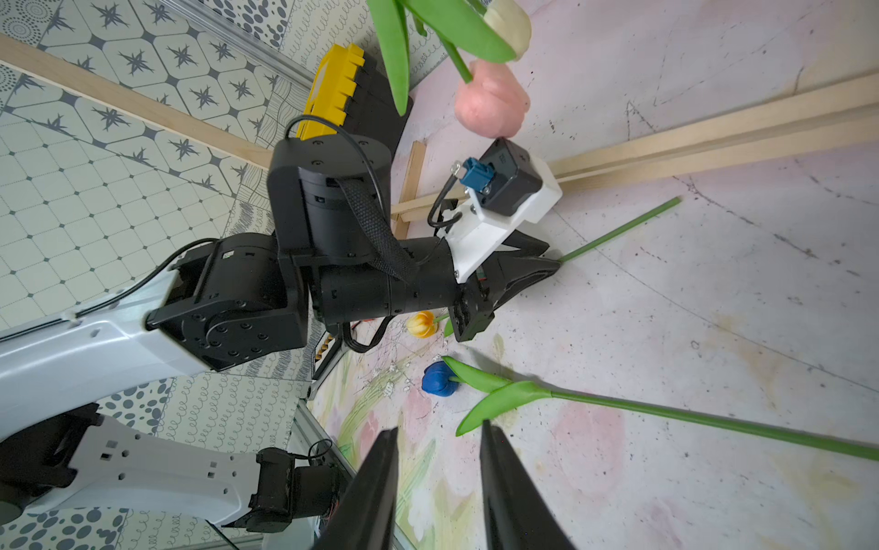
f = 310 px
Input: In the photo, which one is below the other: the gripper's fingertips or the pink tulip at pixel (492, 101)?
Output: The gripper's fingertips.
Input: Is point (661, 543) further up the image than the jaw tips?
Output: No.
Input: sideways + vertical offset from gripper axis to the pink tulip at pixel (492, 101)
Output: 3.5 centimeters to the right, 8.9 centimeters up.
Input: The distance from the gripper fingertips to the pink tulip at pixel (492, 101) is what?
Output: About 18.4 centimeters.
